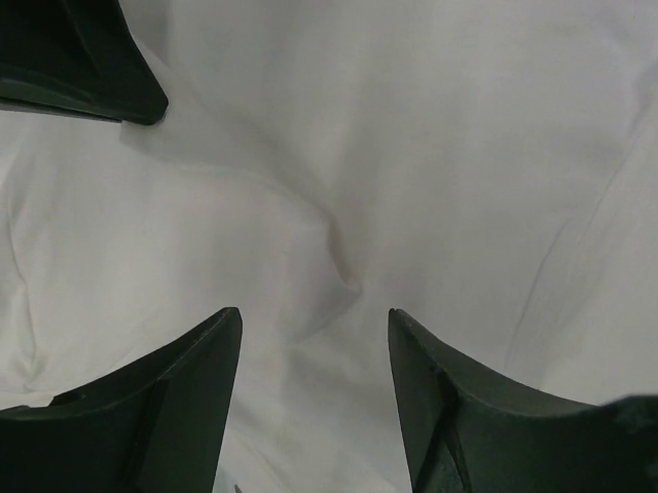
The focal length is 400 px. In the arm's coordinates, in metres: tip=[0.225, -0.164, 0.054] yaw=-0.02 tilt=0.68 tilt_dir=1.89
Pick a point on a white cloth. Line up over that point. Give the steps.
White cloth: at (437, 159)
Going straight down, the gripper lands at: (341, 282)
Error right in the picture: about 0.041 m
Error up in the picture: about 0.057 m
Picture right, in the arm's axes = (cos(yaw), sin(yaw)) = (cos(-0.02), sin(-0.02)) = (1.000, -0.020)
Picture up, in the arm's axes = (-sin(yaw), cos(yaw)) = (0.020, 1.000)
Move = error right * picture right + error up * picture up = 0.041 * (1.000, -0.020) + 0.057 * (0.020, 1.000) = (0.042, 0.056) m
New position = tip + move = (0.225, -0.164) + (0.042, 0.056) = (0.267, -0.108) m
Distance to move = sqrt(0.042^2 + 0.056^2) = 0.070 m
Lined up before the move (within 0.02 m)? 0.070 >= 0.02, so no
